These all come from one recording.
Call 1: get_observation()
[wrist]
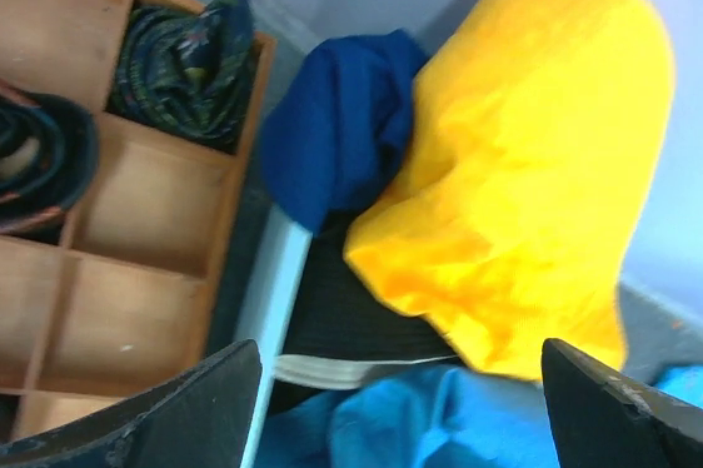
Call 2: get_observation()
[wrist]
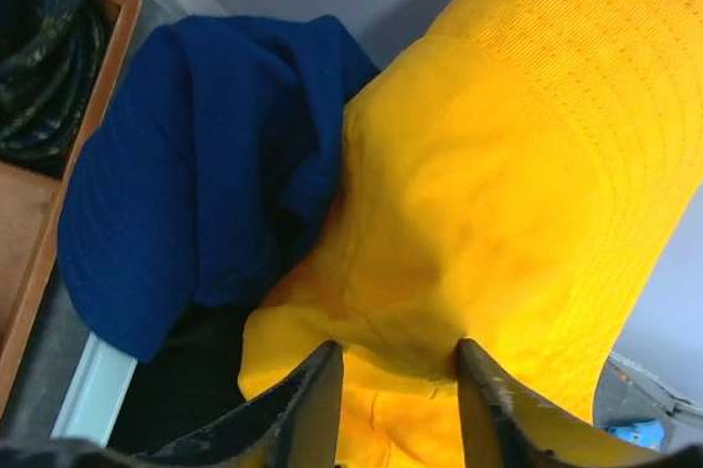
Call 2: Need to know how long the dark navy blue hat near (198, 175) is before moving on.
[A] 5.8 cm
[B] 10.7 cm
[B]
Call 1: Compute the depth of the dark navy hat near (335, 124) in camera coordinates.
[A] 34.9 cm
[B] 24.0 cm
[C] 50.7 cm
[B]
